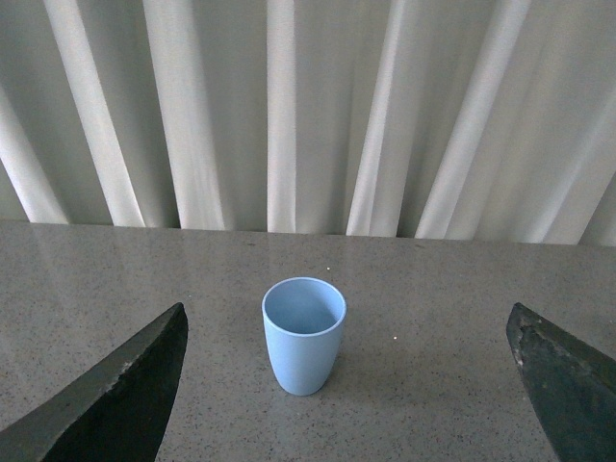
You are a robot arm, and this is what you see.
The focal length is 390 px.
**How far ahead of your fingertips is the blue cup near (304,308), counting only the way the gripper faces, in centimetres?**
23.3 centimetres

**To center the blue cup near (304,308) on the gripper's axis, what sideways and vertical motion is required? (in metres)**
0.011 metres left; 0.196 metres down

